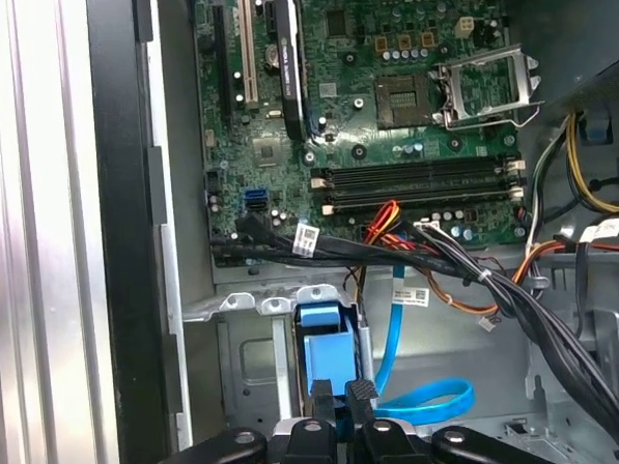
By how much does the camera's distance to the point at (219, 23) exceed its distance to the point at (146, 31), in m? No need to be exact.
0.15 metres, approximately.
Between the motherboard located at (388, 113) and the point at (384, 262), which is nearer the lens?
The point at (384, 262) is nearer.
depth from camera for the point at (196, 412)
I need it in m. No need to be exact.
It's about 0.24 metres away.
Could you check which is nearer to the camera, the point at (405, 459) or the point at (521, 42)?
The point at (405, 459) sits closer.
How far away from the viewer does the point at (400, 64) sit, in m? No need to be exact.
Depth: 0.33 metres.
